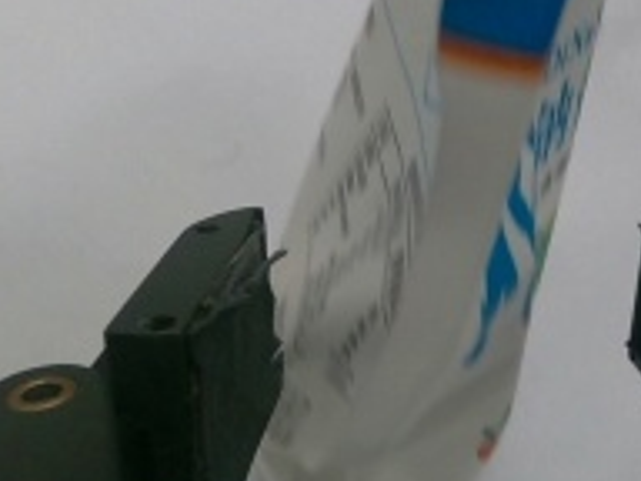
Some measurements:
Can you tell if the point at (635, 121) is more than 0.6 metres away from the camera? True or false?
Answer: false
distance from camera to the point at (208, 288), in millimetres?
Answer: approx. 84 millimetres
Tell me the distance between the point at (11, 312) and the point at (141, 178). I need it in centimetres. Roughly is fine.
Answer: approx. 6 centimetres
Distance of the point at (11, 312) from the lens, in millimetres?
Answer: approx. 200 millimetres
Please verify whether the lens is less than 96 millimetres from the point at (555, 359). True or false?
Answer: false
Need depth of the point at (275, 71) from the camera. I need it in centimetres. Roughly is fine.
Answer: approx. 27 centimetres
